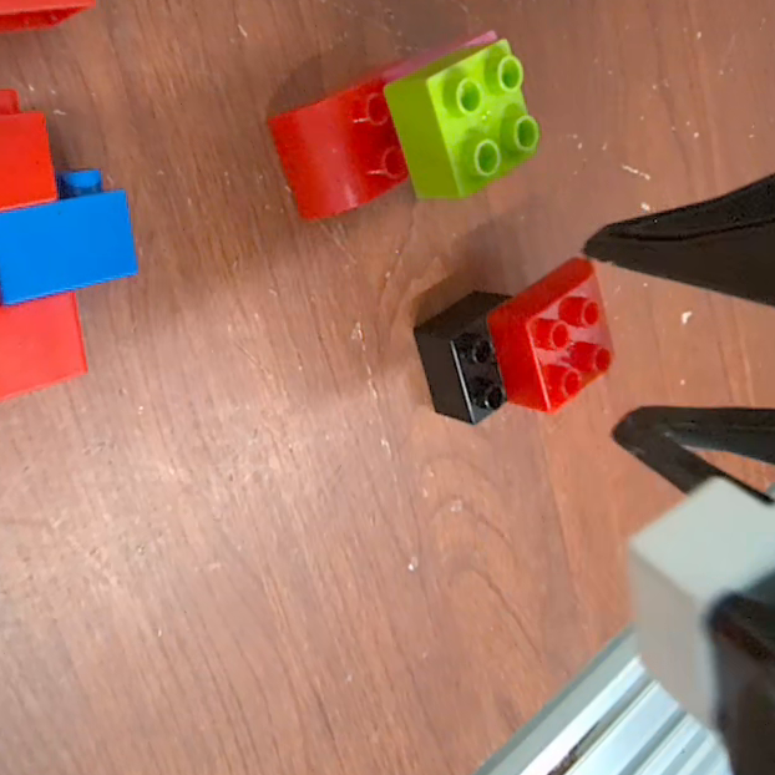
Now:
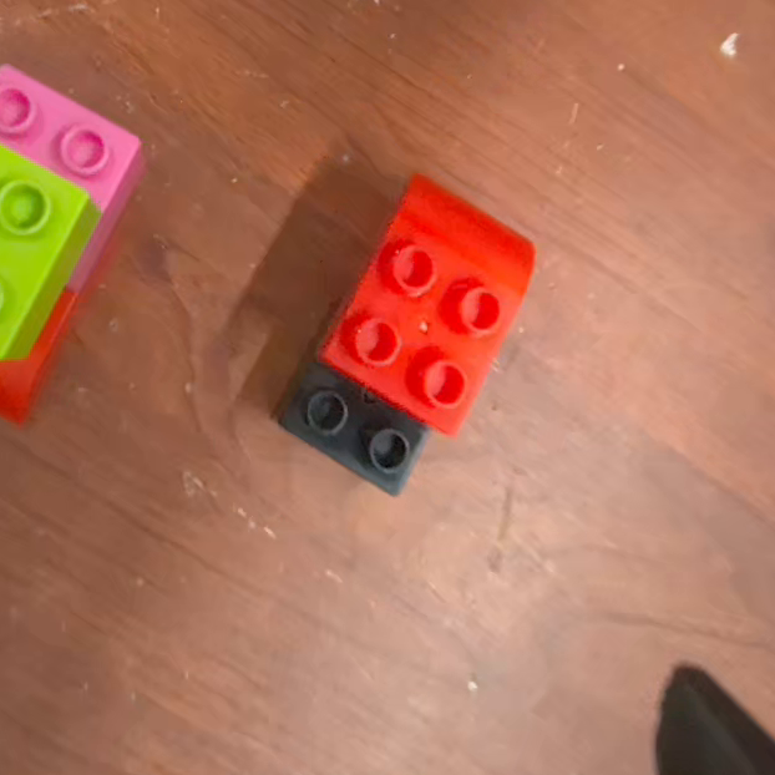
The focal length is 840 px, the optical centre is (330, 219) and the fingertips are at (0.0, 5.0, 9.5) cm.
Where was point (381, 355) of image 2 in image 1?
[544, 348]
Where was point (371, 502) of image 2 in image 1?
[428, 421]
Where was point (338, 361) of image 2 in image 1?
[504, 329]
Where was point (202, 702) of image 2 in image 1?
[287, 469]
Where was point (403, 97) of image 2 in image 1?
[561, 208]
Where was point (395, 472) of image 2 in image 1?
[479, 415]
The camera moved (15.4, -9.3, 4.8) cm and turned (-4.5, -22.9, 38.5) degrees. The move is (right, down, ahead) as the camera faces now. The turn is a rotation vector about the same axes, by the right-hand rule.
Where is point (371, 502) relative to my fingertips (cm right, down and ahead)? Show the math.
In image 1: (428, 421)
Lens distortion: small
Corrected for the turn = (428, 421) rotated by (4.5, 22.9, -38.5) degrees = (882, 142)
Shift in x = 882 − 371 = 511 px
Pixels from centre = 882 − 330 = 552 px
Depth = (focal length × move right − pixels from centre × move ahead) / shift = (840 × 15.4 − 552 × 4.8) / 511 = (12936 − 2649.6) / 511 = 10286.4 / 511 = 20.1 cm
Right of the camera ≈ 1.0 cm
Down from the camera ≈ 6.3 cm
Offset = (right, down, depth) − fingertips = (1.0, 6.3, 20.1) − (0.0, 5.0, 9.5) = (1.0, 1.3, 10.6) cm
Would closing now pinch that exact spot? no
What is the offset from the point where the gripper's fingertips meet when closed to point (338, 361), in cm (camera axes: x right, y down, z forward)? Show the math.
In image 1: (504, 329)
Lens distortion: small
Corrected for the turn = (504, 329) rotated by (4.5, 22.9, -38.5) degrees = (897, 0)
Shift in x = 897 − 338 = 559 px
Pixels from centre = 897 − 330 = 567 px
Depth = (focal length × move right − pixels from centre × move ahead) / shift = (840 × 15.4 − 567 × 4.8) / 559 = (12936 − 2721.6) / 559 = 10214.4 / 559 = 18.3 cm
Right of the camera ≈ 0.2 cm
Down from the camera ≈ 2.9 cm
Offset = (right, down, depth) − fingertips = (0.2, 2.9, 18.3) − (0.0, 5.0, 9.5) = (0.2, -2.1, 8.8) cm
Would closing now pinch that exact spot? no
